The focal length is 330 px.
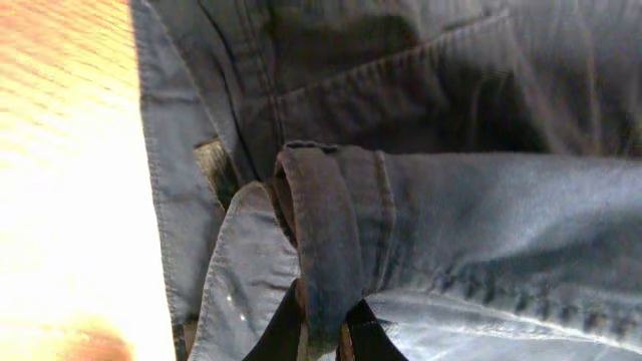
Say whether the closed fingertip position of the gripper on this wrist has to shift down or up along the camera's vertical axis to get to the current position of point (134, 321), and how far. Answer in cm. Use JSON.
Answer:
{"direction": "down", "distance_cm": 4.4}

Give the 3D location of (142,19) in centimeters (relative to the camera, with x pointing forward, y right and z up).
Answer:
(14.1, -7.9, 7.1)

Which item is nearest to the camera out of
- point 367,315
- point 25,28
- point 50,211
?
point 367,315

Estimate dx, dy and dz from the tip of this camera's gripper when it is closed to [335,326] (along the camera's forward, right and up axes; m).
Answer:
(-0.016, 0.004, -0.002)

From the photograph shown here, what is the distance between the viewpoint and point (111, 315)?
6.82 inches

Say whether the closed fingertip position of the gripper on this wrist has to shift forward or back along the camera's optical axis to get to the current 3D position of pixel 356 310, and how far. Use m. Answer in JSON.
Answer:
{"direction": "back", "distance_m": 0.019}

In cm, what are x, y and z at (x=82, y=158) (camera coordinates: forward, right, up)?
(14.9, -11.1, 1.0)

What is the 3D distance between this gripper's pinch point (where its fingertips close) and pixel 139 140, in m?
0.12

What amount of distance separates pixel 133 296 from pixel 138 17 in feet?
0.46

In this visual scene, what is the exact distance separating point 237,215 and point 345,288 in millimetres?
93

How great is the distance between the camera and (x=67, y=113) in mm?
142

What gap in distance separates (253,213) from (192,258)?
0.142 ft

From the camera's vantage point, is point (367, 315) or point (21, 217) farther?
point (21, 217)

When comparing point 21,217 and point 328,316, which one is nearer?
point 328,316

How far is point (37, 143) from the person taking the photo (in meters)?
0.14

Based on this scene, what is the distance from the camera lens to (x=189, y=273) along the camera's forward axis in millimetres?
174

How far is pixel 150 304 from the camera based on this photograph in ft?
0.58

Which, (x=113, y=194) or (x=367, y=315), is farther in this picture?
(x=113, y=194)

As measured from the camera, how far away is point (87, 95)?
143mm

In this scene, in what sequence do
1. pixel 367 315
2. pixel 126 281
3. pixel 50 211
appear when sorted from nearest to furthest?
pixel 367 315, pixel 50 211, pixel 126 281

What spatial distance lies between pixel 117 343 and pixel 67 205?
83 mm

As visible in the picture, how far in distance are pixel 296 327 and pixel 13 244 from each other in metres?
0.16

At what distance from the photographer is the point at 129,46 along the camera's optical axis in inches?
5.63

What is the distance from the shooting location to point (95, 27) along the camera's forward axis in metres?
0.14

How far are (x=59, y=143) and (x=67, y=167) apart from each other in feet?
0.04

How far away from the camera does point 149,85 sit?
0.473 ft

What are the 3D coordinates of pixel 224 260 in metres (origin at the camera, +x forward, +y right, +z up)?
(0.171, -0.052, -0.041)
